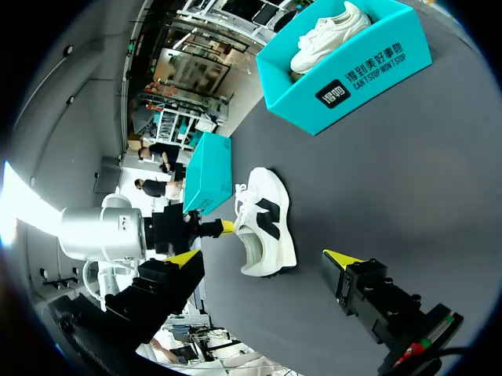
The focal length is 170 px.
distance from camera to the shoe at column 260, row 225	35.8 centimetres
